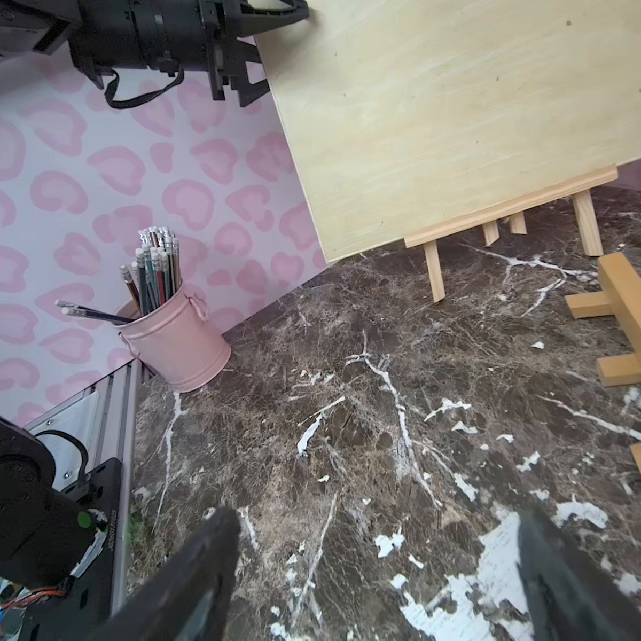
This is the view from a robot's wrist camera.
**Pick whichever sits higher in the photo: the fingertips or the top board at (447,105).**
the top board at (447,105)

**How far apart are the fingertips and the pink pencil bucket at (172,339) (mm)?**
427 millimetres

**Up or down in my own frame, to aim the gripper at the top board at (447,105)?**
up

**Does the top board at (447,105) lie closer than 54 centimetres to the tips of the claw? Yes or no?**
yes

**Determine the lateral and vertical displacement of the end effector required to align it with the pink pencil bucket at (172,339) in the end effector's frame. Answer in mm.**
left by 251 millimetres, down by 127 millimetres

